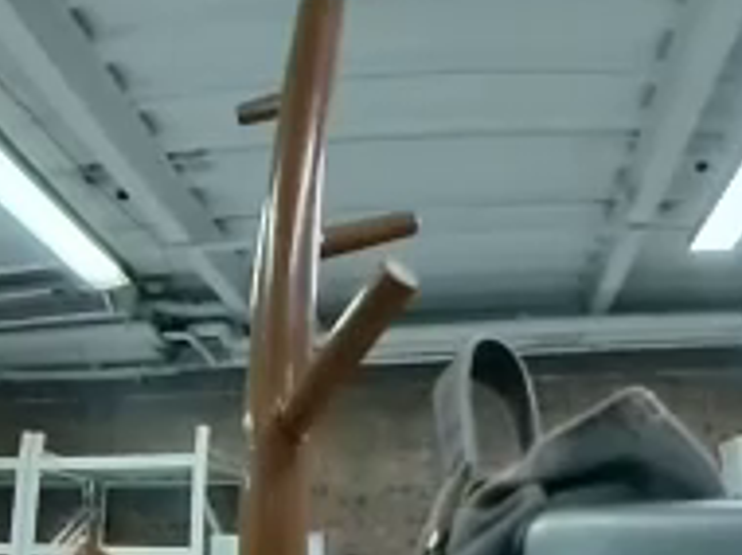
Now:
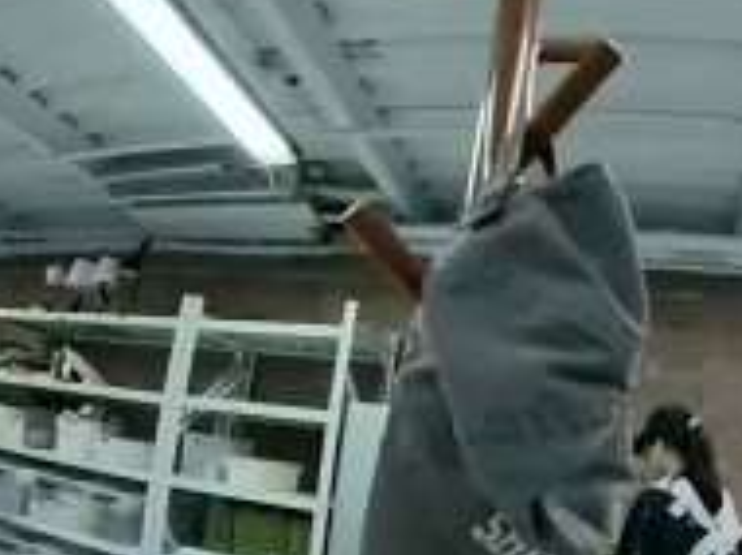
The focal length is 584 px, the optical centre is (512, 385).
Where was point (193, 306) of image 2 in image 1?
[33, 444]
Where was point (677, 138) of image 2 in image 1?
[523, 228]
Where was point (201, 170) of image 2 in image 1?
[31, 294]
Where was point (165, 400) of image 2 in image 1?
[13, 550]
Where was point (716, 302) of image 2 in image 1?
[579, 380]
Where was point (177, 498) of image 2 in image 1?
out of view
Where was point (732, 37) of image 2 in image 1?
[567, 125]
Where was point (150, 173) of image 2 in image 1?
out of view
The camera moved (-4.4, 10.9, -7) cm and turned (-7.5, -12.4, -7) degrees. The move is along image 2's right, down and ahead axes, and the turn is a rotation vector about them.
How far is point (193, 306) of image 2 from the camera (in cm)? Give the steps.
Match in image 1: (33, 444)
Lens distortion: too large to triangulate
Depth ≈ 275.5 cm
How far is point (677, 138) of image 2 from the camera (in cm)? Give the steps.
Match in image 1: (523, 228)
Lens distortion: too large to triangulate
Depth ≈ 251.0 cm
